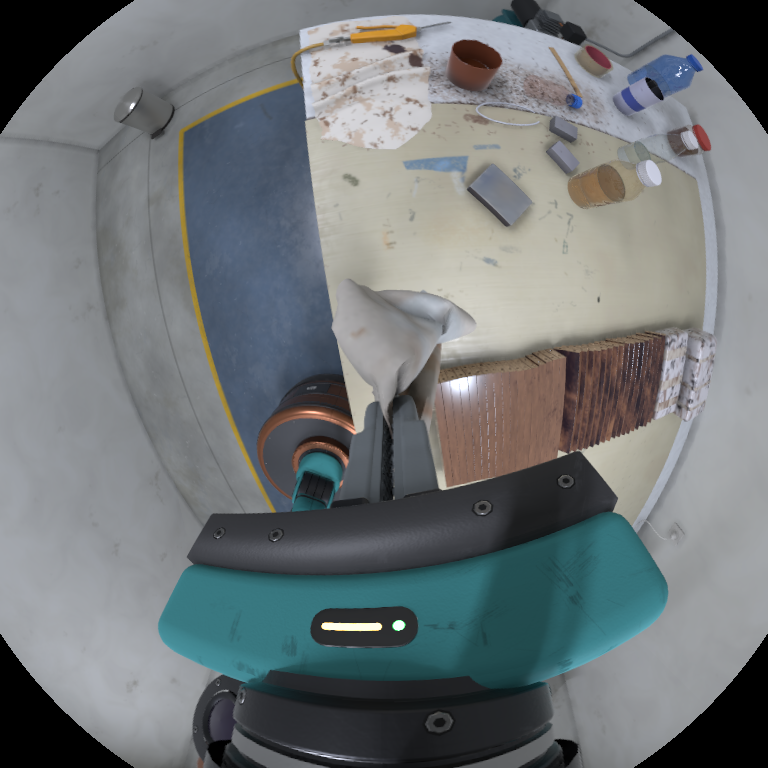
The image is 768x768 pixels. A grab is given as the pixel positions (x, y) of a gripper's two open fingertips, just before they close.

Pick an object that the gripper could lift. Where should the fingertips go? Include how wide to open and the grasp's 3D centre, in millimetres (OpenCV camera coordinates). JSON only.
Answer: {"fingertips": [[632, 157], [647, 194]], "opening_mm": 62, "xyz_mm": [388, -316, 196]}

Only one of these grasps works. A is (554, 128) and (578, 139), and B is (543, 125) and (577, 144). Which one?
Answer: B

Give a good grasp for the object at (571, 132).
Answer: [[547, 118], [574, 143]]

